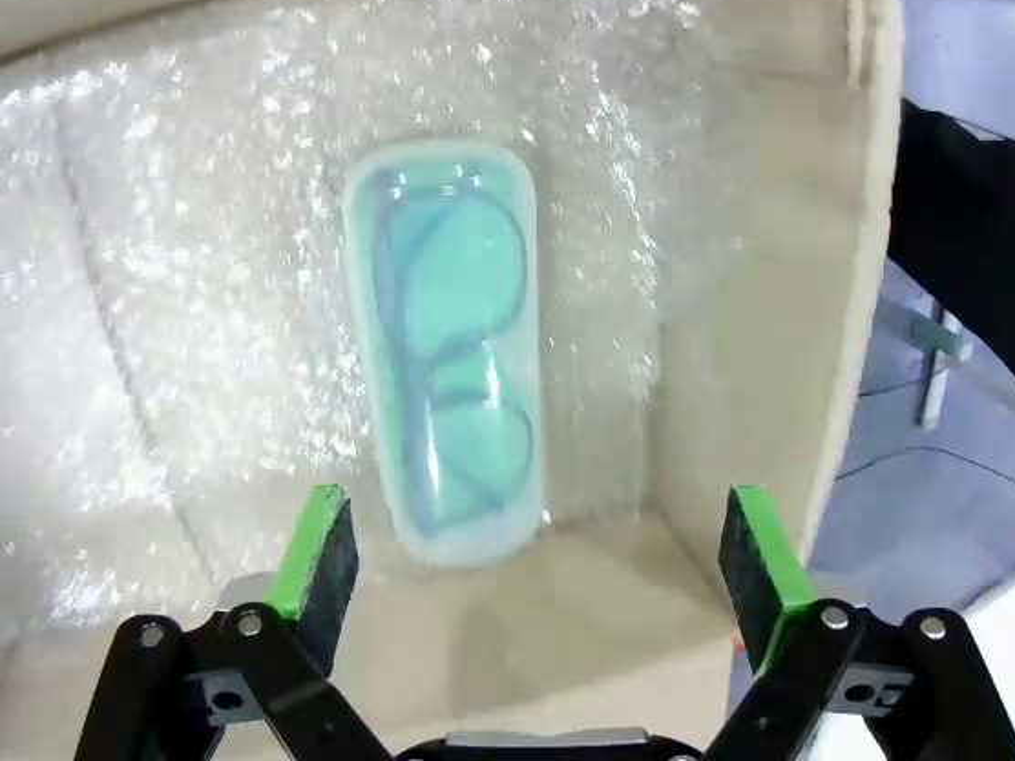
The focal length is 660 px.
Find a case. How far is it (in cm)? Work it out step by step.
Position in the image: (448, 351)
Opposite edges: (362, 356), (538, 352)
Size in the image = sqrt((538 - 362)^2 + (356 - 352)^2) = 176 px
Physical size: about 5.9 cm
Depth = focal length * physical size / size in the image = 660 * 5.9 / 176 = 22.1 cm
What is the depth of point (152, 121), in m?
0.170
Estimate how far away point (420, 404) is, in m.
0.215
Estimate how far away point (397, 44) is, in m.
0.185
